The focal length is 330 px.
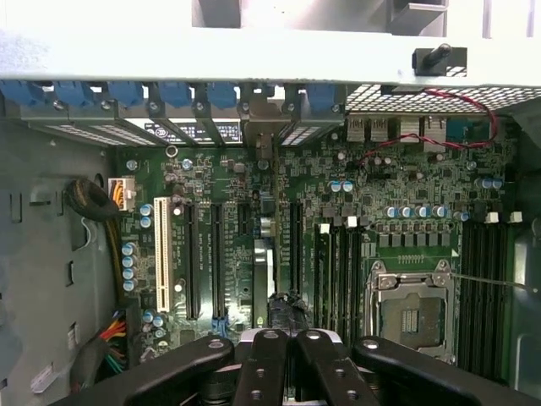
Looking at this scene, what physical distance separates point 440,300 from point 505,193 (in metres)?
0.103

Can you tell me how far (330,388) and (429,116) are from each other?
0.213 meters

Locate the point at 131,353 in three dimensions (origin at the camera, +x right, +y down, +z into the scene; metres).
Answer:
(-0.101, 0.107, 0.241)

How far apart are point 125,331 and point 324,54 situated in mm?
225

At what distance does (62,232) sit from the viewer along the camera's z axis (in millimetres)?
190

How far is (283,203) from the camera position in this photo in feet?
0.859

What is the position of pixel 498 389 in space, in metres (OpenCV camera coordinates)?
(0.054, 0.043, 0.078)

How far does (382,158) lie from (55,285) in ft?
0.779

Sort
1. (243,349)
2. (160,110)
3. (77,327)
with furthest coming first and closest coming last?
(77,327)
(160,110)
(243,349)

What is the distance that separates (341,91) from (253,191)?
12.5cm

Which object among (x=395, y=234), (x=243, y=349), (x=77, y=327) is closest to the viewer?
(x=243, y=349)

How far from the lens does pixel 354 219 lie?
248 millimetres

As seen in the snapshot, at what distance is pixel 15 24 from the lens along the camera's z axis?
10.2 cm

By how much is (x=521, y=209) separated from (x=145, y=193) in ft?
0.986

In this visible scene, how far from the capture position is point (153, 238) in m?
0.253

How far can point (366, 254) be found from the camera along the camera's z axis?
0.268m

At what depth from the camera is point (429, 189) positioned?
0.883 feet

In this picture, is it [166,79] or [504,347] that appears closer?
[166,79]

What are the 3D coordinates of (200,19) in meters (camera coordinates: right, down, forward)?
(-0.054, -0.147, 0.259)

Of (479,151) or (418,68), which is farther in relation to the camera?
(479,151)

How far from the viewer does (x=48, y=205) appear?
17.7cm

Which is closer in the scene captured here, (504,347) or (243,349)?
(243,349)

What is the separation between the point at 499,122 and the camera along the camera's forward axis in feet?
0.835
